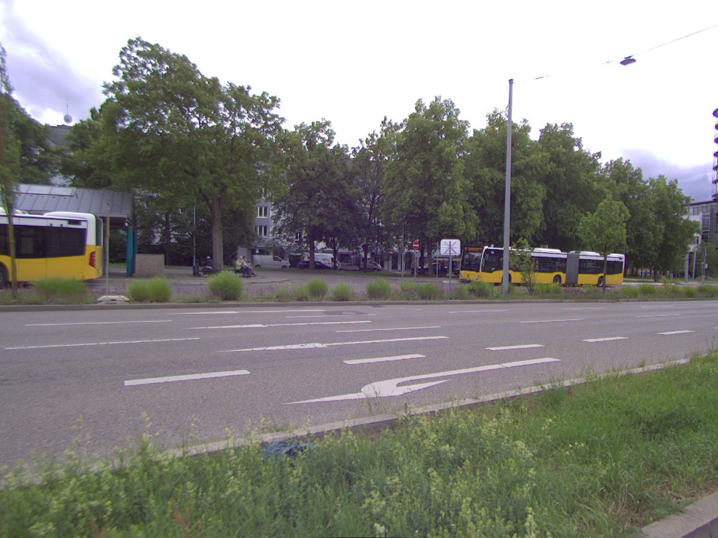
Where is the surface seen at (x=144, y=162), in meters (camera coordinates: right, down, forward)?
(-14.01, -6.68, 29.12)

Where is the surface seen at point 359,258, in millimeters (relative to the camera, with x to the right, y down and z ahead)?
(53, -1347, 58882)

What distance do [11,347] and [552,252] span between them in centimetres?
3694

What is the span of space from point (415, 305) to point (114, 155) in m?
18.9

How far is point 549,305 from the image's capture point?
58.9ft

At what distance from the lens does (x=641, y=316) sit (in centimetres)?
1409

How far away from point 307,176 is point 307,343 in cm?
3641

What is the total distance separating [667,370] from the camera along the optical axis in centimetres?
549

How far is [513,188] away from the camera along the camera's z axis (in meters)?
37.8

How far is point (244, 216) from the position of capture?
160 ft

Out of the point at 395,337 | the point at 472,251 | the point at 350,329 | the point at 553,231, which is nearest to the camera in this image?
the point at 395,337

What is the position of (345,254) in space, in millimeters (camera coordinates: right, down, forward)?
(-1808, -1782, 58654)

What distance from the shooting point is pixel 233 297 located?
1510cm

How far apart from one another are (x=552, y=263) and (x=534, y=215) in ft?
14.0

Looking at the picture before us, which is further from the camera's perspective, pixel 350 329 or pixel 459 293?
pixel 459 293

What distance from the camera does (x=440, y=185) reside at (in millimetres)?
36897

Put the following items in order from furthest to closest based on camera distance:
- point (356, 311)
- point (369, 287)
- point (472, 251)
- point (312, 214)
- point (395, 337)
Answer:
1. point (312, 214)
2. point (472, 251)
3. point (369, 287)
4. point (356, 311)
5. point (395, 337)

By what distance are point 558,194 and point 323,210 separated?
22469mm

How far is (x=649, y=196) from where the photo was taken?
61.5 meters

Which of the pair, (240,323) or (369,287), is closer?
(240,323)

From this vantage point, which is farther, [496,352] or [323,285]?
[323,285]

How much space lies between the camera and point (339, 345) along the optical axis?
7578 millimetres

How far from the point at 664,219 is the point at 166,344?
71605mm
